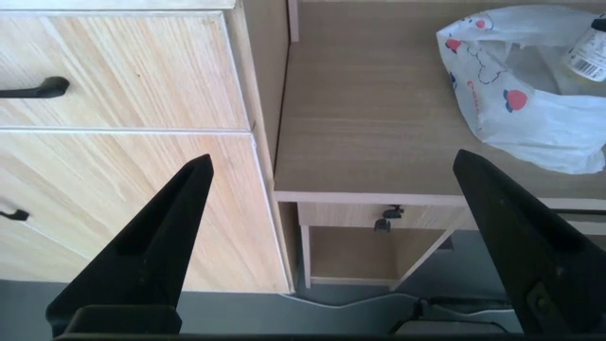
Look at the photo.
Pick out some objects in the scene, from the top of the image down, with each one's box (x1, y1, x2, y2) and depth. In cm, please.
1. small wooden cabinet: [0, 0, 294, 293]; 27.8 cm
2. small wooden cabinet: [276, 0, 606, 289]; 46.3 cm
3. white plastic bag: [437, 5, 606, 174]; 49.3 cm
4. light wooden drawer cabinet: [0, 10, 249, 130]; 26.1 cm

